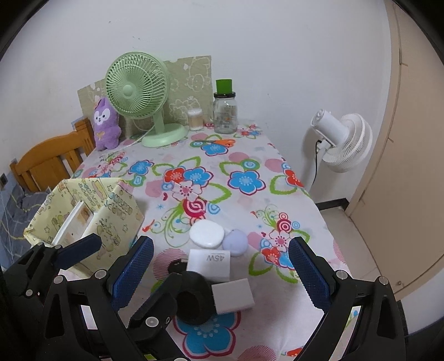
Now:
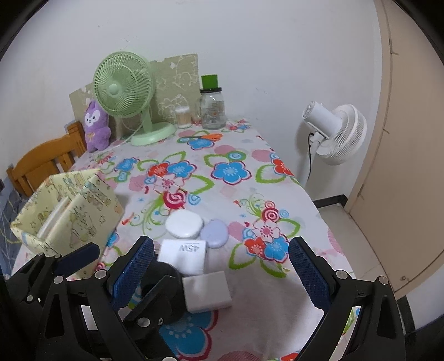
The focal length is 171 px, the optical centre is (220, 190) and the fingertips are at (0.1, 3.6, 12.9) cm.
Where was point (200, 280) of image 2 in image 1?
[225, 286]
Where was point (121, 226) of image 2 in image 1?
[142, 233]
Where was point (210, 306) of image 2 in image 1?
[234, 309]
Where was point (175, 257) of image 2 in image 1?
[203, 266]
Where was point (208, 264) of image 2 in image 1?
[231, 272]
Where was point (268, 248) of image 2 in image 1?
[283, 257]
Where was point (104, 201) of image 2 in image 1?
[126, 210]
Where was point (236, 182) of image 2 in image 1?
[252, 192]
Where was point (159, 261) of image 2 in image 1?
[188, 270]
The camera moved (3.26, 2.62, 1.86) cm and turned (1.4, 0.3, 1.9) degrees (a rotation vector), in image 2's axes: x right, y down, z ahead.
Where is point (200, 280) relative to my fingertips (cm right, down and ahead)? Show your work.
Same point in image 1: (225, 286)
Lens distortion: too large to triangulate
Estimated depth ≈ 16.2 cm
Right of the camera ≈ -2.2 cm
Down from the camera ≈ 9.5 cm
Offset = (right, down, depth) − fingertips = (-2.2, 9.5, 16.2) − (0.1, 3.6, 12.9) = (-2.3, 5.9, 3.3) cm
Between the fingers? no
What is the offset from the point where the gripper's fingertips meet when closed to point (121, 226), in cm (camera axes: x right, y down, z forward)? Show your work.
Same point in image 1: (142, 233)
Lens distortion: too large to triangulate
Estimated depth ≈ 25.5 cm
Right of the camera ≈ -17.0 cm
Down from the camera ≈ 6.3 cm
Offset = (right, down, depth) − fingertips = (-17.0, 6.3, 25.5) − (0.1, 3.6, 12.9) = (-17.1, 2.7, 12.6) cm
Between the fingers? no
